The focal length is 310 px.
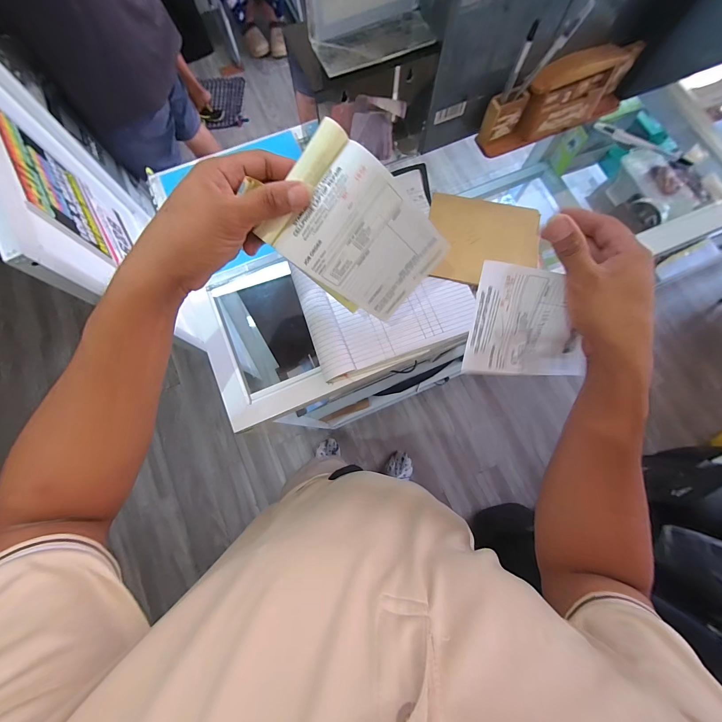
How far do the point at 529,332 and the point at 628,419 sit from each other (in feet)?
0.368

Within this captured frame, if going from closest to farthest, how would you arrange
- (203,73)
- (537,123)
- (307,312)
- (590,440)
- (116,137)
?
(590,440), (307,312), (537,123), (116,137), (203,73)

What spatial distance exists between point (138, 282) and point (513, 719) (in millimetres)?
336

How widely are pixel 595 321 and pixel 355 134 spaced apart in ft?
1.195

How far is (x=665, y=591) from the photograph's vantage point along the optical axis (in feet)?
2.293

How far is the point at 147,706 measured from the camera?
5.60 inches

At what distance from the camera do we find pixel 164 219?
22.3 cm

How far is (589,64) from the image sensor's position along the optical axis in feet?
1.300

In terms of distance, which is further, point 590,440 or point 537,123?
point 537,123

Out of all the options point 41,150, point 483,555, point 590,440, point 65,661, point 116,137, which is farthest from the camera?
point 116,137

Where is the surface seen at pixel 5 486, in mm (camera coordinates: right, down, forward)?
(-272, 96, 236)

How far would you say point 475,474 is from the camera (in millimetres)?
1339

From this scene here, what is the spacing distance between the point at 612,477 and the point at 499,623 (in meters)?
0.192

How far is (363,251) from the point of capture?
284 mm

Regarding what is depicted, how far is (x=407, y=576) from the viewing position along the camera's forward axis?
0.687 ft

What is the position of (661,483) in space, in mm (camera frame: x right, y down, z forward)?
(998, 405, 1028)

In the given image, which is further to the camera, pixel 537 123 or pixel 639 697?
pixel 537 123

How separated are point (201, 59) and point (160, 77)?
4.228 ft

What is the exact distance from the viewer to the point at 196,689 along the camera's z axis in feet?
0.485

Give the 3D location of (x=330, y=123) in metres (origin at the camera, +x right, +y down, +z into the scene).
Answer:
(-0.024, -0.185, 0.241)

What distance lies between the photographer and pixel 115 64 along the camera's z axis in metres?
0.810

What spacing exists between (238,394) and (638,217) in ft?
2.705

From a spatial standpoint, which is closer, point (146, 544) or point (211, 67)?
point (146, 544)
